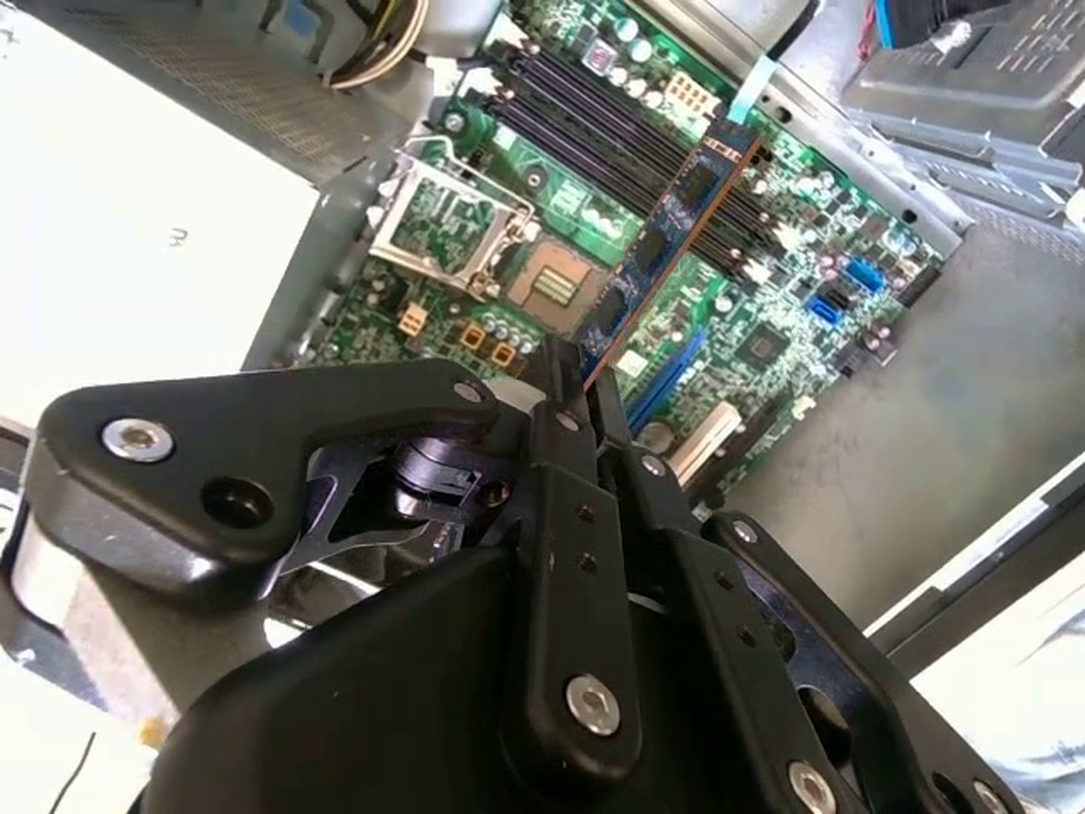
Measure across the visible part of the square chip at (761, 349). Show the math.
True size ≈ 2.2 cm
Edge pixels: (750, 365), (776, 331)
Size in the image = √((776 - 750)² + (365 - 331)²) = 43 px
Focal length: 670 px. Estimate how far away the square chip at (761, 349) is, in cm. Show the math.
Distance from the camera = focal length × true size / size in the image = 670 × 2.2 / 43 = 34.3 cm
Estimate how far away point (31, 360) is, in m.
0.198
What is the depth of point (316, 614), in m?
0.247
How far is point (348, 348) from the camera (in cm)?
35.1
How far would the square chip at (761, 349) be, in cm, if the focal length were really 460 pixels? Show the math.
Distance from the camera = focal length × true size / size in the image = 460 × 2.2 / 43 = 23.5 cm
